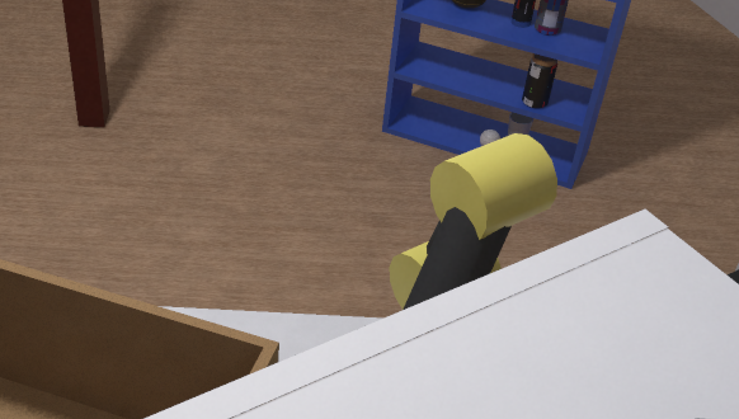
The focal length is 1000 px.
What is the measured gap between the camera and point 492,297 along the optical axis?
1.422ft

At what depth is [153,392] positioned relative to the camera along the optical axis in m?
0.958

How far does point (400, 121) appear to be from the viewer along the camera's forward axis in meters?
2.912

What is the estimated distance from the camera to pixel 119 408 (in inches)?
39.03

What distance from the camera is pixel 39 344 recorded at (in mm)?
967

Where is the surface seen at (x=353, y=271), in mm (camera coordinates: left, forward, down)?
(39, 2435, 150)

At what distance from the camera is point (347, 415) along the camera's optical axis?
1.239ft

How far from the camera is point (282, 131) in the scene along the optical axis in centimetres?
285.5

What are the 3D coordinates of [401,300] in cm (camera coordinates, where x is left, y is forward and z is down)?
(-3.2, 98.8, 8.9)

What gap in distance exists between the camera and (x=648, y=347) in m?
0.420

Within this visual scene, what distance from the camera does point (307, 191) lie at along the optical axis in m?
2.657

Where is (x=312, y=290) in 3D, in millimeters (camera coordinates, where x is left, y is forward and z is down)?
(134, 2372, 191)
